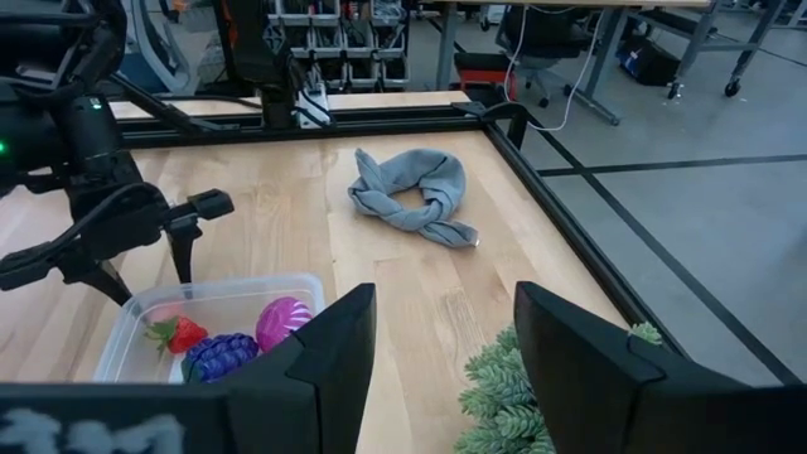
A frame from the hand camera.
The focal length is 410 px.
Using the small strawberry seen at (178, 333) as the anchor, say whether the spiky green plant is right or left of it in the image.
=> Right.
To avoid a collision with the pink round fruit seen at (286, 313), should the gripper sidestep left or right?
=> Right.
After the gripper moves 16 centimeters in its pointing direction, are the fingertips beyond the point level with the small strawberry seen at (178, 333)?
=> No.
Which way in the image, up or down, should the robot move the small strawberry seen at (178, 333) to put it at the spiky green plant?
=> Down.
